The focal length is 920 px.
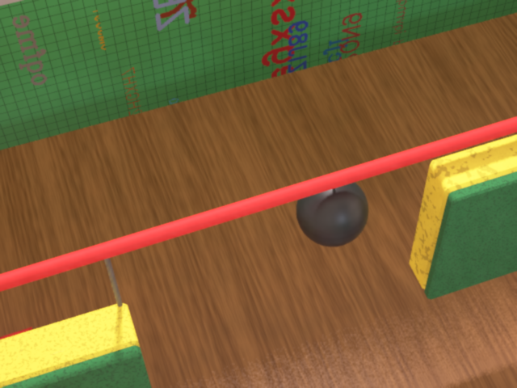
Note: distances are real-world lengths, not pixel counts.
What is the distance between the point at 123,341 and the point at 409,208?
0.278 meters

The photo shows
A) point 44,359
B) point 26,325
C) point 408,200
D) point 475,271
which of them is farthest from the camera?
point 408,200

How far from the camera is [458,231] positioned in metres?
0.458

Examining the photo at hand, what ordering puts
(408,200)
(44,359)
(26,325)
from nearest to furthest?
(44,359), (26,325), (408,200)

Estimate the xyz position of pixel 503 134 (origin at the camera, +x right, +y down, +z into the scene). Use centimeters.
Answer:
(11.8, -2.8, 44.2)

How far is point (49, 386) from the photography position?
0.427 m

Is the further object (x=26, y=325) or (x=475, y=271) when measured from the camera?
(x=26, y=325)

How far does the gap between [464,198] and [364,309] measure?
0.183 m

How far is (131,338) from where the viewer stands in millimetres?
436

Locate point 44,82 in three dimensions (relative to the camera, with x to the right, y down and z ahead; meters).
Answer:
(-0.166, -0.086, 0.715)

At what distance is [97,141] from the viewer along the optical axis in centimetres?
68.7

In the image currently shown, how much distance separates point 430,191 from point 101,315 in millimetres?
172

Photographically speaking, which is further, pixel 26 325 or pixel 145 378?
pixel 26 325

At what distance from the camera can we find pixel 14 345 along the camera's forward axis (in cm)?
43.5

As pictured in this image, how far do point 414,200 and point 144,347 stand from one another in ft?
0.704

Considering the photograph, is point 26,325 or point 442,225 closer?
point 442,225

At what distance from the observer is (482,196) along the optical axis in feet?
1.440

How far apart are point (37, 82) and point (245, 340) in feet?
0.892

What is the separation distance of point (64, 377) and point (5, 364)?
0.029m

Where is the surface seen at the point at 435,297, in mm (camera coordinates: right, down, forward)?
(97, 57, 509)

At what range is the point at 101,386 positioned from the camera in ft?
1.456

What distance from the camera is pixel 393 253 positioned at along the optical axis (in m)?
0.625

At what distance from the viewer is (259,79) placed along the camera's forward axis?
0.795 metres
